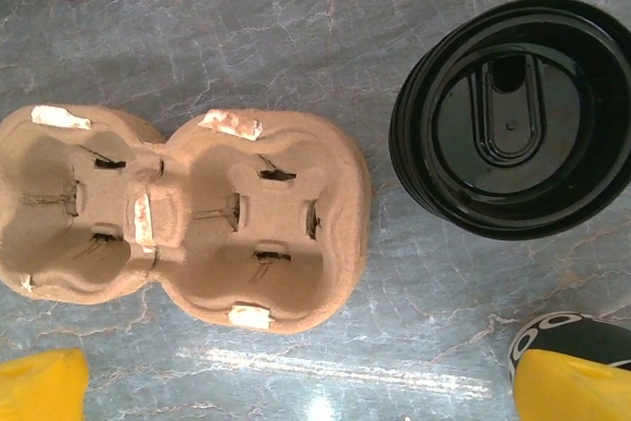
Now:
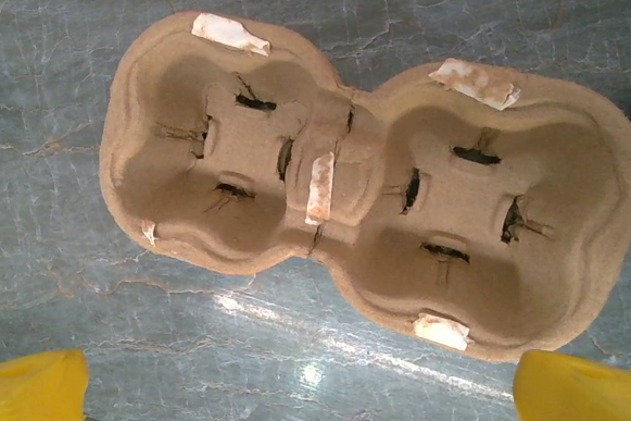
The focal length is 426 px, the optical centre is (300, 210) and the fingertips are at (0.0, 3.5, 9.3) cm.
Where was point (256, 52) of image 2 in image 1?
[82, 128]
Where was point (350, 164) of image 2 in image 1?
[160, 200]
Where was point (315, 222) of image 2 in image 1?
[150, 250]
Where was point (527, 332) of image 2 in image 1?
[313, 305]
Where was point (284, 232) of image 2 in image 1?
[130, 262]
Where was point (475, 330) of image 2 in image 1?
[275, 311]
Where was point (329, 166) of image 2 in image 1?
[145, 205]
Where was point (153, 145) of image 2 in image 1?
[25, 212]
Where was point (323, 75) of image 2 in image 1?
[129, 137]
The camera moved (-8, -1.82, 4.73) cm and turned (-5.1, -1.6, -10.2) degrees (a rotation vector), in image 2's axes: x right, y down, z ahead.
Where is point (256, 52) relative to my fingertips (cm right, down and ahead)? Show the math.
Same point in image 1: (82, 128)
Lens distortion: small
With the camera's turn undone = (82, 128) rotated by (5.1, 1.6, 10.2) degrees = (113, 52)
Shift in x = 113 - 256 = -143 px
Pixels from centre = 113 - 300 = -187 px
Depth = (focal length * move right - pixels from centre * move ahead) / shift = (426 * (-8) - (-187) * 4.73) / (-143) = (-3408 - (-884.51)) / (-143) = -2523.49 / (-143) = 17.6 cm
Right of the camera = (x - centre x) * depth / focal length = (256 - 300) * 17.6 / 426 = -1.8 cm
Down from the camera = (y - centre y) * depth / focal length = (52 - 210) * 17.6 / 426 = -6.5 cm
From the fingertips = (right, down, depth) - fingertips = (-1.8, -6.5, 17.6) - (0.0, 3.5, 9.3) = (-1.8, -10.0, 8.3) cm
Between the fingers? no
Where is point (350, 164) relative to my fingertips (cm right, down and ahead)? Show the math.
Same point in image 1: (160, 200)
Lens distortion: small
With the camera's turn undone = (160, 200) rotated by (5.1, 1.6, 10.2) degrees = (179, 139)
Shift in x = 179 - 350 = -171 px
Pixels from centre = 179 - 300 = -121 px
Depth = (focal length * move right - pixels from centre * move ahead) / shift = (426 * (-8) - (-121) * 4.73) / (-171) = (-3408 - (-572.33)) / (-171) = -2835.67 / (-171) = 16.6 cm
Right of the camera = (x - centre x) * depth / focal length = (350 - 300) * 16.6 / 426 = 1.9 cm
Down from the camera = (y - centre y) * depth / focal length = (164 - 210) * 16.6 / 426 = -1.8 cm
From the fingertips = (right, down, depth) - fingertips = (1.9, -1.8, 16.6) - (0.0, 3.5, 9.3) = (1.9, -5.3, 7.3) cm
Between the fingers? no
